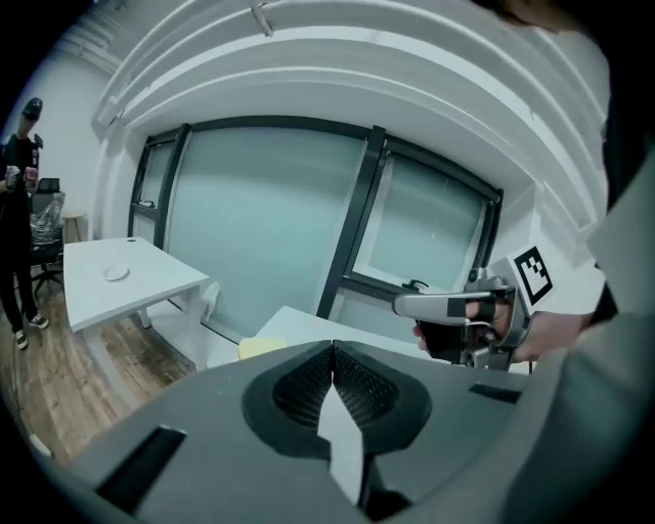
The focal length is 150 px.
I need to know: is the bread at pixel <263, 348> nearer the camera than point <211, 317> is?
yes
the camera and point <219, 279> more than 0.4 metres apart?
yes
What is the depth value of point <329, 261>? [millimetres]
925 millimetres
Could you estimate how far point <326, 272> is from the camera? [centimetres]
93.7 centimetres
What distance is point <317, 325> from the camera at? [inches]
23.5 inches
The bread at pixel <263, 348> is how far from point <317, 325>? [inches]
10.0 inches
